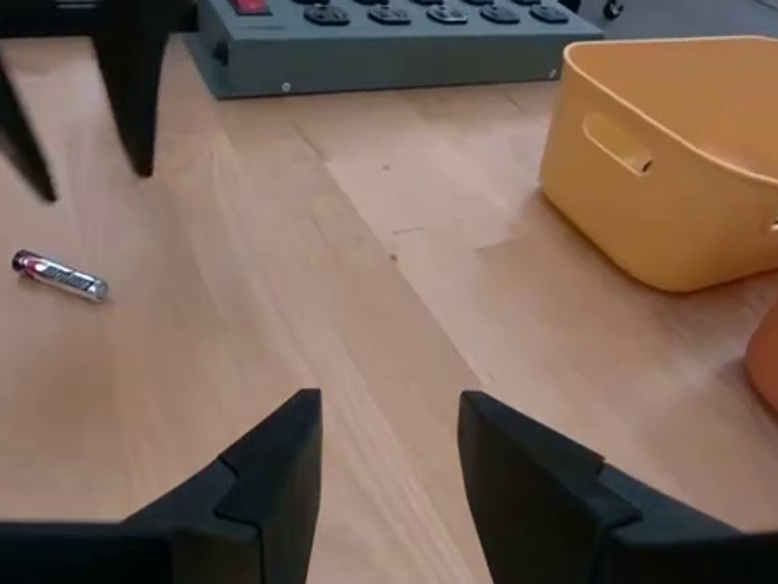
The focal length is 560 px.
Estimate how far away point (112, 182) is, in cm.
29.5
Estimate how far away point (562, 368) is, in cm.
24.1
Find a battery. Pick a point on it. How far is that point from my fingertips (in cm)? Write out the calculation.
Where the fingertips would meet: pixel (395, 406), depth ≈ 10.9 cm
Battery: pixel (60, 275), depth ≈ 23.3 cm
Ahead = object depth − fingertip depth = 23.3 − 10.9 = 12.4 cm
Right of the fingertips ≈ -12.8 cm
Down from the fingertips ≈ -3.4 cm
Total distance = √(ahead² + right² + down²) = √(12.4² + (-12.8)² + (-3.4)²) = 18.1 cm
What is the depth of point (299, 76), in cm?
37.9
